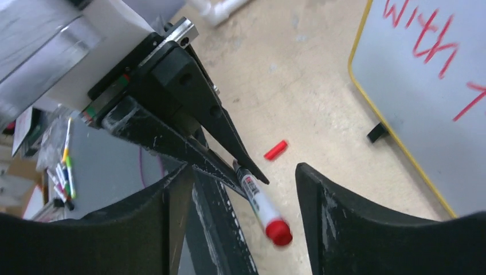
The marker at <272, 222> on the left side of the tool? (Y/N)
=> N
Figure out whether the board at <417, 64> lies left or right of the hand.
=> right
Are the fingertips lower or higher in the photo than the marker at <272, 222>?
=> The fingertips are higher in the photo.
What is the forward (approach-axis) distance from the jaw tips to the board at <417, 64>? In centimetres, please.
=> The board at <417, 64> is 12 centimeters ahead.
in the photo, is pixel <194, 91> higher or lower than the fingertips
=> In the photo, pixel <194, 91> appears higher than the fingertips.
